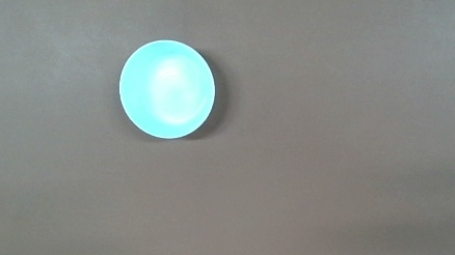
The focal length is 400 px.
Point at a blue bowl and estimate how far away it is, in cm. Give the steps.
Location: (166, 88)
Opposite edges: (167, 40), (167, 138)
Size in the image = 138 − 40 = 98 px
True size ≈ 12.0 cm
Distance = focal length × true size ÷ size in the image = 400 × 12.0 ÷ 98 = 49.0 cm
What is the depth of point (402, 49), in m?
0.511
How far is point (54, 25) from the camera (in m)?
0.527
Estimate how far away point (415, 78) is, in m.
0.518
